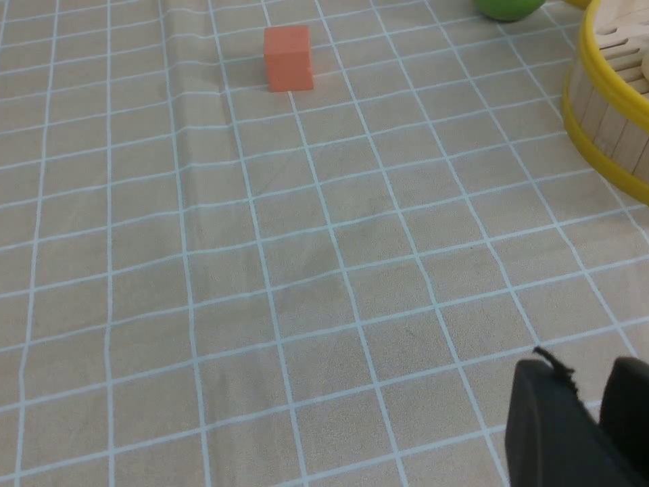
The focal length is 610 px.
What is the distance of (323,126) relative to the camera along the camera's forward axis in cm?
46.7

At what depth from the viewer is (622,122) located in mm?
386

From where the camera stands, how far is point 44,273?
397mm

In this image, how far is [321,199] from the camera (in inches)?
16.62

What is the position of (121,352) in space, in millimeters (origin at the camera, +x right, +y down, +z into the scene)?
(-117, 63, 357)

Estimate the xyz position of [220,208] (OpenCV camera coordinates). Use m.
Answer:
(-0.071, -0.024, 0.422)

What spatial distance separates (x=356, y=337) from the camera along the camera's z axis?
0.355 meters

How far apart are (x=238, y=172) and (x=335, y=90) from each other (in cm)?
11.3

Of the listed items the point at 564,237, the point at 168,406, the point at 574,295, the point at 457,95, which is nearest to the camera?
the point at 168,406

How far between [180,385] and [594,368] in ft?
0.752

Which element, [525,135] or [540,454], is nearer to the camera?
[540,454]

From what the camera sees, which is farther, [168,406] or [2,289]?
[2,289]

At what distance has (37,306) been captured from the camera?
0.382 meters

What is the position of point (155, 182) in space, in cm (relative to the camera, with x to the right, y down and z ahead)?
(-12.0, -4.3, 44.0)

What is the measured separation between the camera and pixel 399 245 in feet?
1.291

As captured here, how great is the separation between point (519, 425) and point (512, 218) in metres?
0.313

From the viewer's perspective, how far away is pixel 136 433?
328 mm

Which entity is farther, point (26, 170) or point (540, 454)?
point (26, 170)

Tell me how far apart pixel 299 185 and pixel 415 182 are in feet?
0.267

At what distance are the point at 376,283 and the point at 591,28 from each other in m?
0.225

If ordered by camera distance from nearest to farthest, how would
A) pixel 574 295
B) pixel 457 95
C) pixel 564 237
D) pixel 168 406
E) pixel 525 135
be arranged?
pixel 168 406
pixel 574 295
pixel 564 237
pixel 525 135
pixel 457 95

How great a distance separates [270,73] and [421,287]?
0.715 feet

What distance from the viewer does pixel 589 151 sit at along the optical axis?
16.71 inches
